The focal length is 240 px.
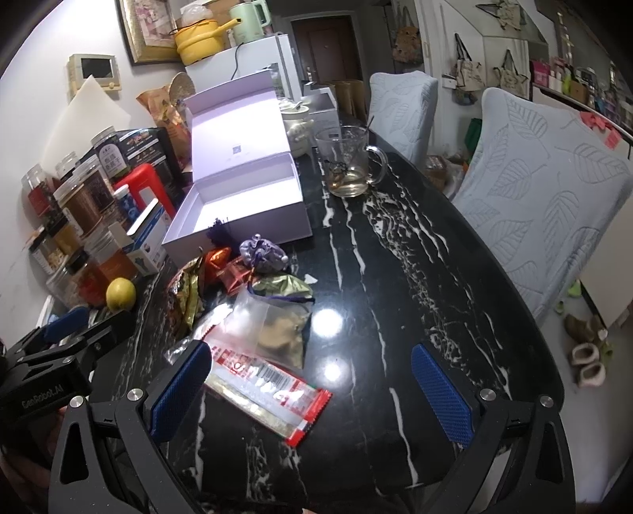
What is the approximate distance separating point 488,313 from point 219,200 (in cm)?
52.6

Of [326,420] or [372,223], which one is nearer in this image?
[326,420]

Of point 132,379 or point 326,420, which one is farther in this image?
point 132,379

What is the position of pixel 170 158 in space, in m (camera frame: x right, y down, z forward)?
(-0.343, -0.271, 0.476)

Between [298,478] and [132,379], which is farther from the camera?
[132,379]

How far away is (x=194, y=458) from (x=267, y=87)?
71.4 centimetres

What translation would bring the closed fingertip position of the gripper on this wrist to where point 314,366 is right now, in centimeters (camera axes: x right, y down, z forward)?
(0.2, 5.4, 8.7)

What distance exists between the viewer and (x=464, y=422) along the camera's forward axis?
5.5cm

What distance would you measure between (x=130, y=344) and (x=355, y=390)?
31.0cm

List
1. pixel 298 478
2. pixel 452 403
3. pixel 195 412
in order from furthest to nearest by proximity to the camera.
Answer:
pixel 195 412, pixel 298 478, pixel 452 403

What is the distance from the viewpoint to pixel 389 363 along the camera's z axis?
204 millimetres

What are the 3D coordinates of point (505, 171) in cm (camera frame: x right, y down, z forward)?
(45.3, -23.1, 40.1)

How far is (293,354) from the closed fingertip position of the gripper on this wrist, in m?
0.098

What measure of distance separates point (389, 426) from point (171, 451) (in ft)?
0.703

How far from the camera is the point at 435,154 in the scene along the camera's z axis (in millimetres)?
1805

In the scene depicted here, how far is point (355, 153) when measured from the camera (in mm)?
342

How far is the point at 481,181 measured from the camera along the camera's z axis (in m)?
0.480

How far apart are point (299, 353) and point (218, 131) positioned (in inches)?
20.58

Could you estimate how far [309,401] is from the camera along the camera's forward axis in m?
0.187

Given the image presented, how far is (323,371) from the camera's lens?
21.1 centimetres

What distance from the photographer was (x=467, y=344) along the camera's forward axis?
0.640ft

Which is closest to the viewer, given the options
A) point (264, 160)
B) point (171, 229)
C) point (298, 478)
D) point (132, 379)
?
point (298, 478)

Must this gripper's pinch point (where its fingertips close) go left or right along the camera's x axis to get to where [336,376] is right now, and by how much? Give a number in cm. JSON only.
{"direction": "right", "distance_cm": 2.2}

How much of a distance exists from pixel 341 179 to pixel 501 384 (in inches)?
14.22

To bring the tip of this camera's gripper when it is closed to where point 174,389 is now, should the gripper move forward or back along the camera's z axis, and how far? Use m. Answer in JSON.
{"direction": "back", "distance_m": 0.058}

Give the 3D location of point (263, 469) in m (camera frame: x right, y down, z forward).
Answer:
(-0.040, 0.170, 0.152)

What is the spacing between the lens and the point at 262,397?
0.617 ft
